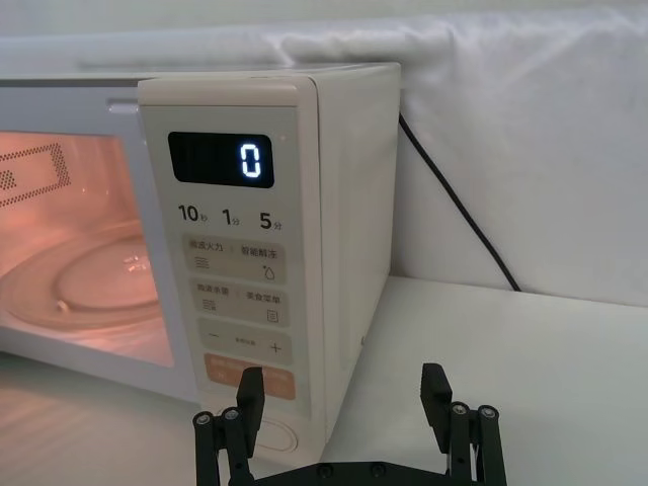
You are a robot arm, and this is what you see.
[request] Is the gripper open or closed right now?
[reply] The gripper is open.
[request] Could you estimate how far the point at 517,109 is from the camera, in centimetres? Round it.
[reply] 39 cm.
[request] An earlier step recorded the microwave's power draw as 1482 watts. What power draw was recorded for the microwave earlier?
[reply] The recorded power draw was 1482 watts.
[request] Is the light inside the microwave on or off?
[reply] The light inside the microwave is on.
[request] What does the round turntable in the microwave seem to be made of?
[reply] Clear glass
